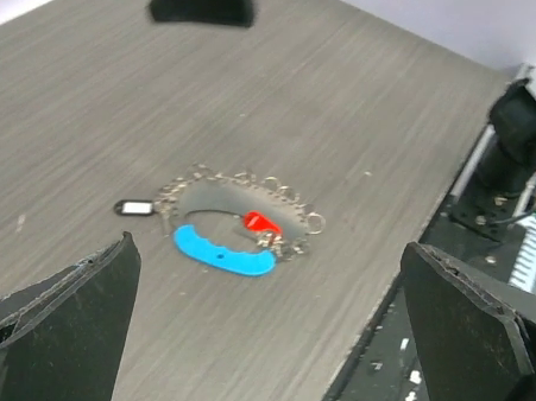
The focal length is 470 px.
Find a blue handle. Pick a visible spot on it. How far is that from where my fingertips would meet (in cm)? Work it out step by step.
Where the fingertips would meet: at (273, 255), depth: about 14.9 cm
Blue handle: at (244, 263), depth: about 50.8 cm
Forward = object depth - fingertip depth = 50.8 - 14.9 = 35.9 cm
Right of the fingertips: about -4.0 cm
Down from the fingertips: about 5.3 cm
Straight-line distance = sqrt(forward^2 + right^2 + down^2) = sqrt(35.9^2 + (-4.0)^2 + 5.3^2) = 36.5 cm
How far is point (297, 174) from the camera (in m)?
0.60
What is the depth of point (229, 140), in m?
0.62
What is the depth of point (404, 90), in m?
0.73
